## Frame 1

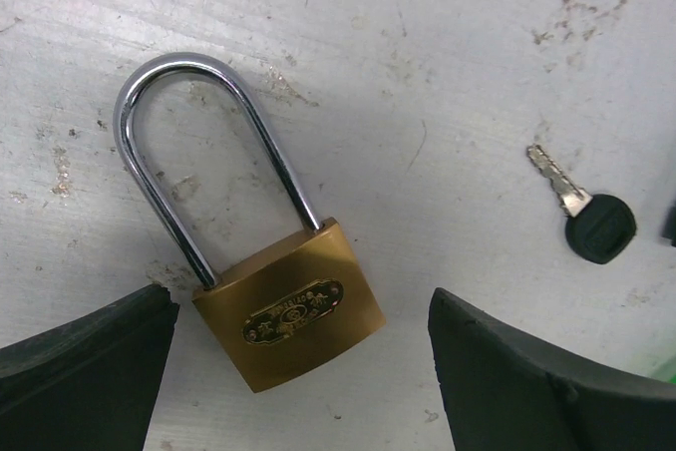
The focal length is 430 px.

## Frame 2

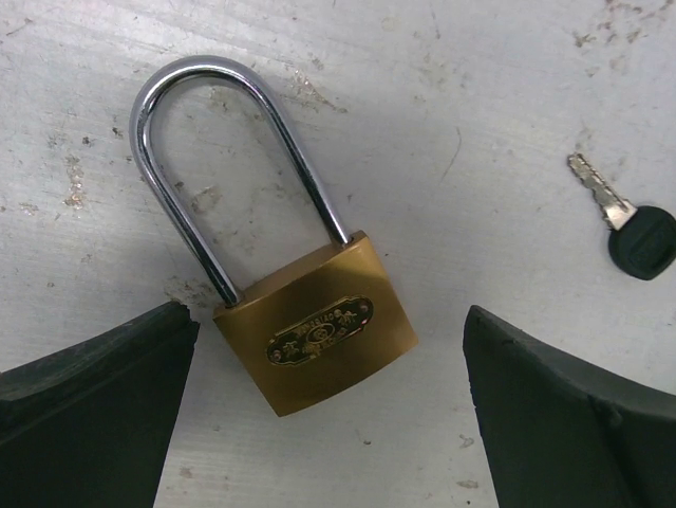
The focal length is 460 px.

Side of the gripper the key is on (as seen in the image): right
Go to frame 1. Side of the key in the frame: right.
